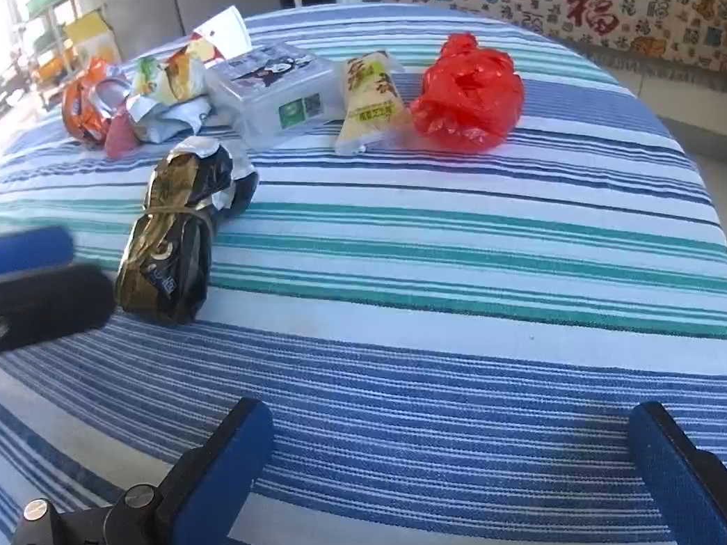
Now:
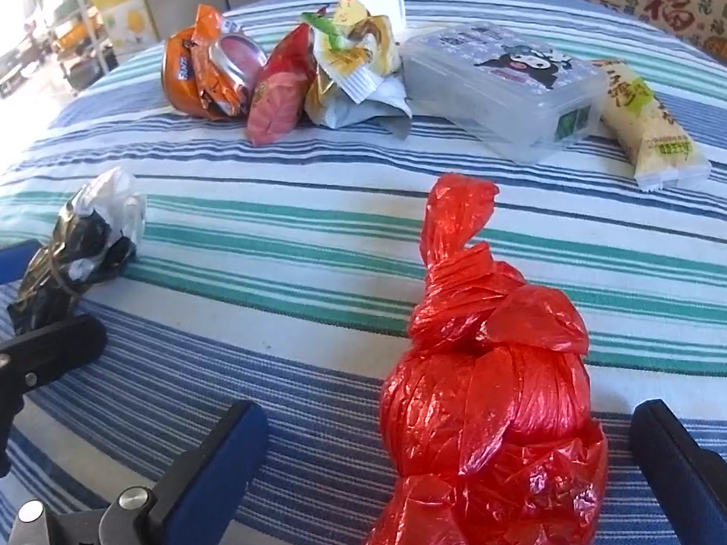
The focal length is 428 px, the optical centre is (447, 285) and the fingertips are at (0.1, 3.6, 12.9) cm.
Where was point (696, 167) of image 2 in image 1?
[402, 127]
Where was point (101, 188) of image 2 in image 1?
[20, 198]
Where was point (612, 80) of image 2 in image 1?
[353, 68]
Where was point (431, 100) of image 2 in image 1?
[223, 112]
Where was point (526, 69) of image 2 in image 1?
[266, 75]
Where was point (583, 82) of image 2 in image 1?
[303, 76]
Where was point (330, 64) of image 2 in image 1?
[143, 95]
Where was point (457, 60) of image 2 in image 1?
[222, 79]
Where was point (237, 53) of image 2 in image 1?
[108, 92]
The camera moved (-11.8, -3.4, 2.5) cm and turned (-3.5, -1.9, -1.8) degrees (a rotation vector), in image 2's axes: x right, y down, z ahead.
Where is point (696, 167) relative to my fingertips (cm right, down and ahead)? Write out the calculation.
In image 1: (402, 127)
Lens distortion: too large to triangulate
Estimated depth ~ 15.3 cm
Right of the camera ~ 10.4 cm
Down from the camera ~ -4.9 cm
From the fingertips = (right, down, depth) - fingertips = (10.4, -4.9, 15.3) - (0.1, 3.6, 12.9) = (10.3, -8.5, 2.4) cm
Between the fingers? no
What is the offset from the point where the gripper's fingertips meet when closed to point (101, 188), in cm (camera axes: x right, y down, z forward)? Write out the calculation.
In image 1: (20, 198)
Lens distortion: too large to triangulate
Estimated depth ~ 13.5 cm
Right of the camera ~ -14.8 cm
Down from the camera ~ -4.1 cm
From the fingertips = (right, down, depth) - fingertips = (-14.8, -4.1, 13.5) - (0.1, 3.6, 12.9) = (-14.9, -7.7, 0.6) cm
Between the fingers? no
